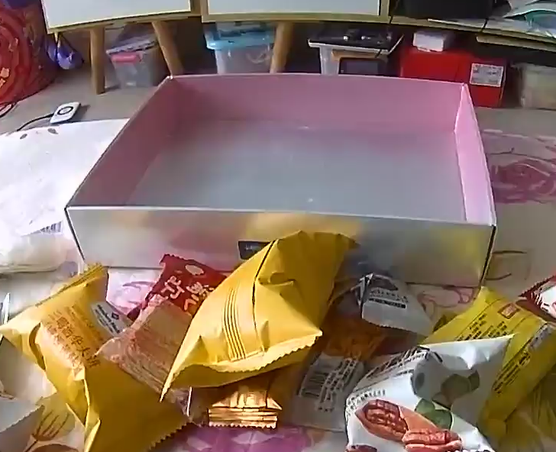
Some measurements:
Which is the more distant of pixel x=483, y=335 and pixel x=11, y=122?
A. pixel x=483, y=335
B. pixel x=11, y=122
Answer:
B
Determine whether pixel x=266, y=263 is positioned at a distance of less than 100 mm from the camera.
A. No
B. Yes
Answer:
A
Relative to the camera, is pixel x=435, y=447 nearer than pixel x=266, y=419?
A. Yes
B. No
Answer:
A
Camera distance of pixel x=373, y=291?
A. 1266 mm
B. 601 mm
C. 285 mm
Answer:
C
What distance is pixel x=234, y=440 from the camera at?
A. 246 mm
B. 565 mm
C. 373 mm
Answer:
A
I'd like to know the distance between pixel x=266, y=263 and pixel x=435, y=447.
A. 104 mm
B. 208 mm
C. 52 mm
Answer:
A
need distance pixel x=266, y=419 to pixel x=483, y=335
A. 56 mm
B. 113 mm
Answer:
B
